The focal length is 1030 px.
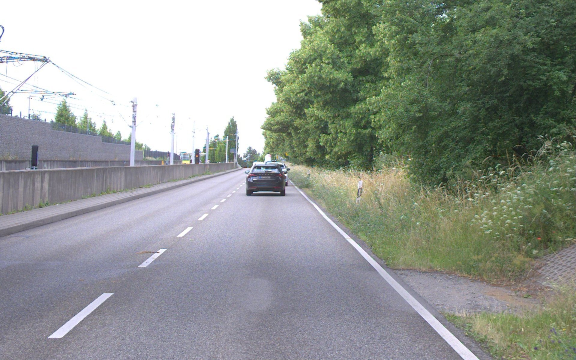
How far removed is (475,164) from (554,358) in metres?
17.3

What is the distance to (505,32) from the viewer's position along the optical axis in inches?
745

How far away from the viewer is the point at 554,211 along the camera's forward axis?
53.3 ft

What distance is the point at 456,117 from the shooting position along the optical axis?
20905 millimetres

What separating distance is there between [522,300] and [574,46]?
28.0 ft

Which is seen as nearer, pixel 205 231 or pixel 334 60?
pixel 205 231

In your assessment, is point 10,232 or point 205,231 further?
point 205,231

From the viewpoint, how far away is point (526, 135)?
20.5 metres

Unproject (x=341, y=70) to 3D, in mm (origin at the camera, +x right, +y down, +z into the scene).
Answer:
(2095, -3979, 38956)

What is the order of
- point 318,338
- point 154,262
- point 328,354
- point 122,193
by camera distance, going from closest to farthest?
point 328,354 → point 318,338 → point 154,262 → point 122,193

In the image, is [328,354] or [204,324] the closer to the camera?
[328,354]

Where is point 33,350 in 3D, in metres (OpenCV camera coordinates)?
(-2.04, 1.39, 8.29)

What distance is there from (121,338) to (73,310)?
6.00ft

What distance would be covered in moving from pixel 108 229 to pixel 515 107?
9.11m

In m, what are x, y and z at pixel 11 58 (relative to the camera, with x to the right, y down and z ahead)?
(-10.53, -4.51, 39.41)

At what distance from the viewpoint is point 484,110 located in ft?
68.7

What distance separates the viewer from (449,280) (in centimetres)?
1423

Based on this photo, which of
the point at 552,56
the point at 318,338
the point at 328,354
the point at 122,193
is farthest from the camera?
the point at 122,193

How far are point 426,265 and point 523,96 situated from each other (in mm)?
6960

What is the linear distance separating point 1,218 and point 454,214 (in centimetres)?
1028

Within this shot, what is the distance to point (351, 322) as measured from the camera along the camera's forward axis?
9844 mm

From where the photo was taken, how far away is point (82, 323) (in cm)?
959

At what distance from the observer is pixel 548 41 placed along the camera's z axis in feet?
61.8
